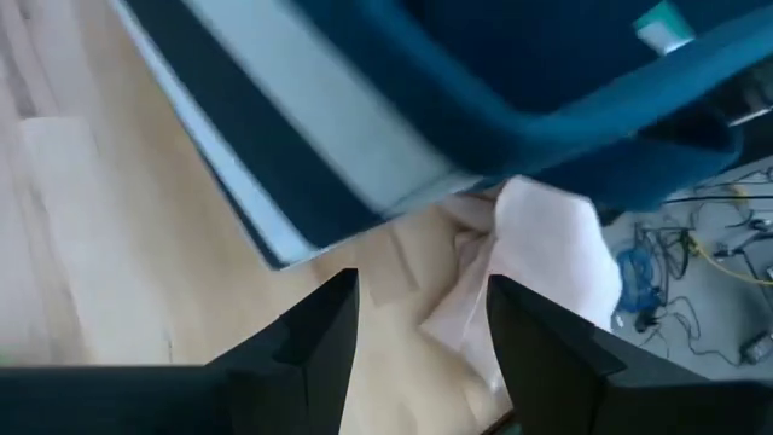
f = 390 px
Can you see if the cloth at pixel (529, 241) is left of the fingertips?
No.
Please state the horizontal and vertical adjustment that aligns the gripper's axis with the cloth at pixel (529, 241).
Right by 12.0 cm and down by 8.9 cm.
